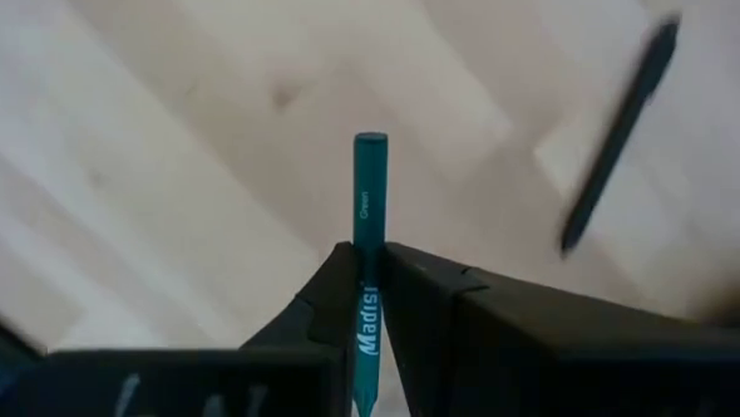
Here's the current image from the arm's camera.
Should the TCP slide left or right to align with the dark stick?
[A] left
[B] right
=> [B]
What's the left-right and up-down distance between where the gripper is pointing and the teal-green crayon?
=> left: 0.2 cm, up: 1.7 cm
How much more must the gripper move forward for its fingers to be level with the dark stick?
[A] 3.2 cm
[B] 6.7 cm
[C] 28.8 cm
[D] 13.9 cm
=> [D]
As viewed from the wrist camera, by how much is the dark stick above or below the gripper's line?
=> up: 0.3 cm
